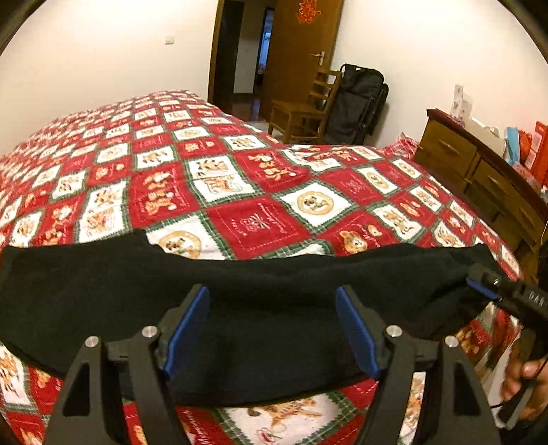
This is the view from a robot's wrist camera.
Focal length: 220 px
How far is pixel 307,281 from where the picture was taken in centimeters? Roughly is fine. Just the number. 17
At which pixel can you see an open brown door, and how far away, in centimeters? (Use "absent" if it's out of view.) 299,51, 175 cm
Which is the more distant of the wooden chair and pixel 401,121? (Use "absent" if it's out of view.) wooden chair
